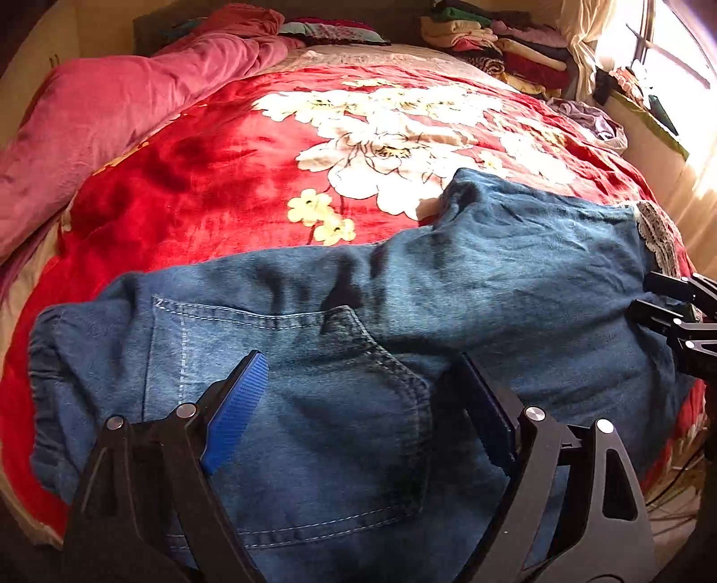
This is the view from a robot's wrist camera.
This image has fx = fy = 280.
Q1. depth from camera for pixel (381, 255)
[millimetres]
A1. 130 millimetres

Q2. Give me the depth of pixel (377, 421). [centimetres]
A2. 9.3 centimetres

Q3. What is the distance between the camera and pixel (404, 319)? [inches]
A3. 4.4 inches

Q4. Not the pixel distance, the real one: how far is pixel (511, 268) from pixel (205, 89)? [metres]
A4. 0.591 metres

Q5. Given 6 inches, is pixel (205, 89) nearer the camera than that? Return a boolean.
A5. false

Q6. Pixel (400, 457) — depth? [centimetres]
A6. 8.7 centimetres

